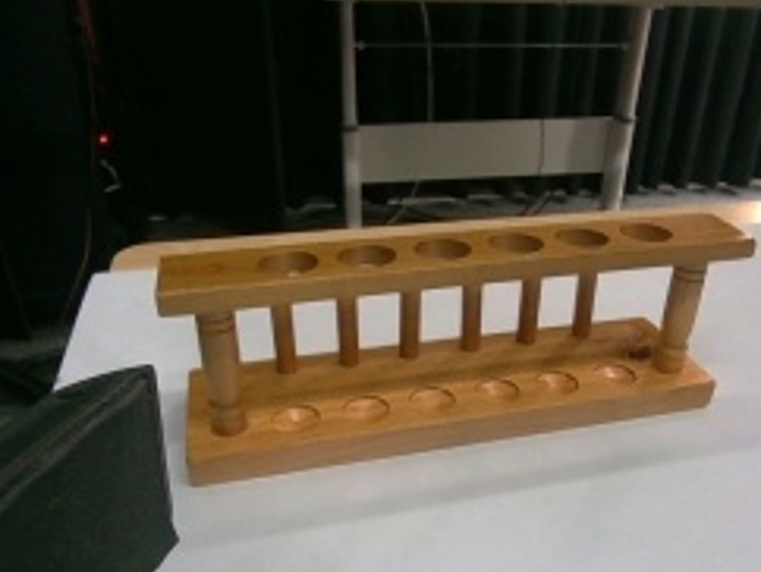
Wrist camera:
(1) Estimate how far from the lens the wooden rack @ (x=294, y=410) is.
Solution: 29.6 centimetres from the camera.
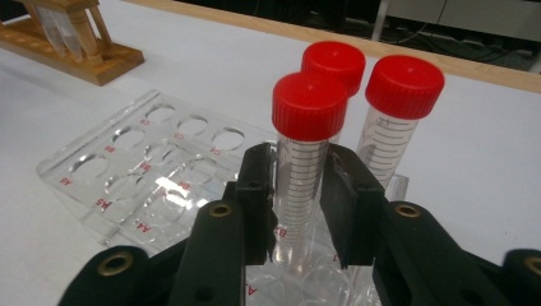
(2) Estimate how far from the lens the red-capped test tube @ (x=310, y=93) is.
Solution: 6.2 centimetres from the camera.
